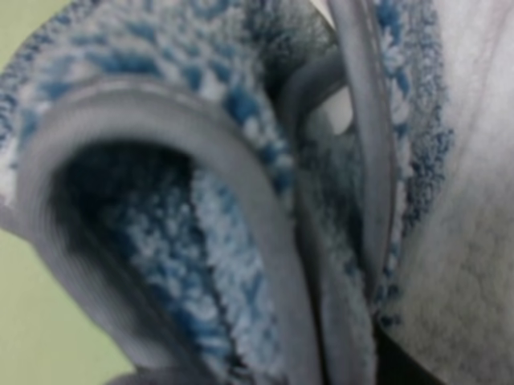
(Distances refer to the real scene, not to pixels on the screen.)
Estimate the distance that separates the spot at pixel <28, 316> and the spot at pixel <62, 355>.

0.021 metres.

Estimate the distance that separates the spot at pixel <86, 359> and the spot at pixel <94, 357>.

0.003 metres.

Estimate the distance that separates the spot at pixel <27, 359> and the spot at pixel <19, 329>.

0.013 metres.

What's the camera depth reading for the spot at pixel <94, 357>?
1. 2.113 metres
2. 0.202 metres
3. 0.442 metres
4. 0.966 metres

2.

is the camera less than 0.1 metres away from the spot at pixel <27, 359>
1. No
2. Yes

1.

